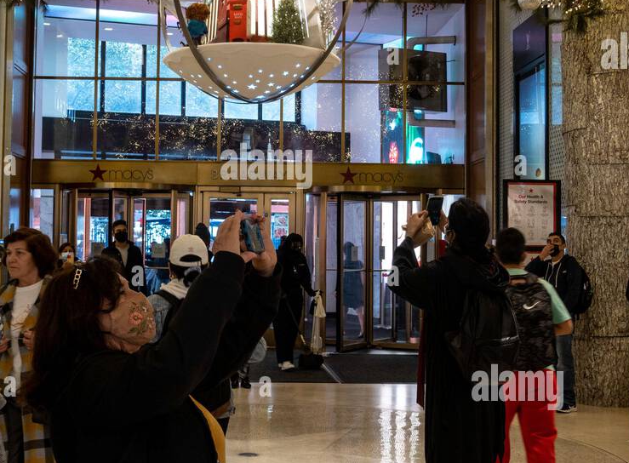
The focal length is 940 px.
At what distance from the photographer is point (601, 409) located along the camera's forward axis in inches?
336

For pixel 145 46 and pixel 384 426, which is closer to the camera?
pixel 384 426

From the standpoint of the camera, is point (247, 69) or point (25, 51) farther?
point (25, 51)

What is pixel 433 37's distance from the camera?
14.5 m

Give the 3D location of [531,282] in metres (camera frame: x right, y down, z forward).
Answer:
(1.08, 0.26, 4.78)

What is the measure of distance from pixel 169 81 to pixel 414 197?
4.14 metres

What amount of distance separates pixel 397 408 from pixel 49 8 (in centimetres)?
912

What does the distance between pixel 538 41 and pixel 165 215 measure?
5.94 metres

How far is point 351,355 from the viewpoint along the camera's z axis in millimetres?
12983

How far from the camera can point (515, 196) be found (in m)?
10.3

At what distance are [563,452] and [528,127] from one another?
613cm

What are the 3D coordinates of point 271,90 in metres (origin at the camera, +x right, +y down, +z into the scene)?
(-0.13, -0.43, 2.84)

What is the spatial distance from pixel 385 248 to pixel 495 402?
10.6 meters

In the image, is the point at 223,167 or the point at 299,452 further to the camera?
the point at 223,167

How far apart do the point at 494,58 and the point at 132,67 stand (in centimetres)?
542

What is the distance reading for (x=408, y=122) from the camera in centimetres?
1442

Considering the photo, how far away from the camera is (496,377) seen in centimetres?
347

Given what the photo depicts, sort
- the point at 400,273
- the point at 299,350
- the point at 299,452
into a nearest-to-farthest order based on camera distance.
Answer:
the point at 400,273 → the point at 299,452 → the point at 299,350

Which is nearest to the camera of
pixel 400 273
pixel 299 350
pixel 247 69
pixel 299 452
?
pixel 247 69

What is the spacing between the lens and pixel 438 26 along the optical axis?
47.8ft

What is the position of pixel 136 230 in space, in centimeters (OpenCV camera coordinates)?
(-267, -2, 1406)

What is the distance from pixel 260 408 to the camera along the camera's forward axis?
814cm

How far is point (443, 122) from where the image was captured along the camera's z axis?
14470mm
